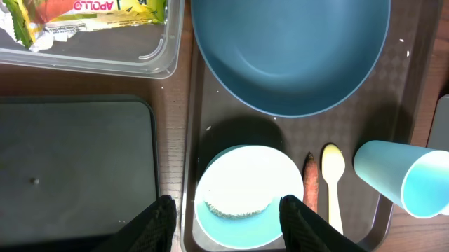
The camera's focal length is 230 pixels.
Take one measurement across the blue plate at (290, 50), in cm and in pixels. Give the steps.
Physical span ≈ 17.8 cm
Edge pixels: (205, 58), (377, 58)
Apparent span = 377 - 205 = 172 px
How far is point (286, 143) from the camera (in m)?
0.29
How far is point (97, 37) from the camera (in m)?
0.23
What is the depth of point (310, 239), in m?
0.06
